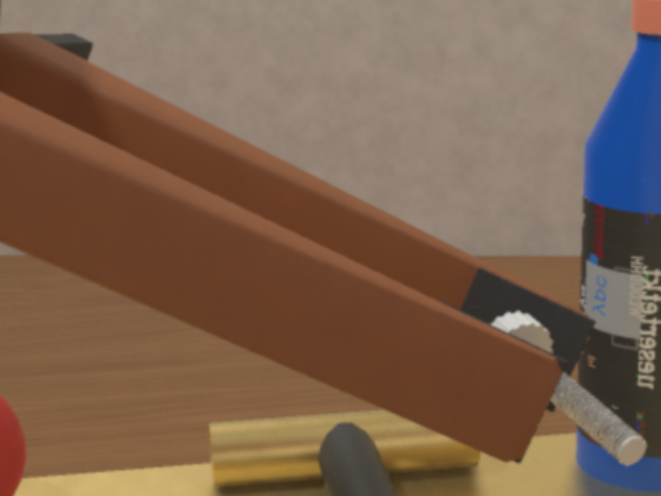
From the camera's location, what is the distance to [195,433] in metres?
2.64

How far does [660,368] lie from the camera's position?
0.60 m

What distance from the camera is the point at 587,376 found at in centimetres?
62.1

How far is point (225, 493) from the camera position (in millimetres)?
620

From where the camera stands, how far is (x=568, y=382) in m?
0.24

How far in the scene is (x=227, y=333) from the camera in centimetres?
23.1

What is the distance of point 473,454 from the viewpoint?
0.63 meters

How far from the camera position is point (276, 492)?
620mm
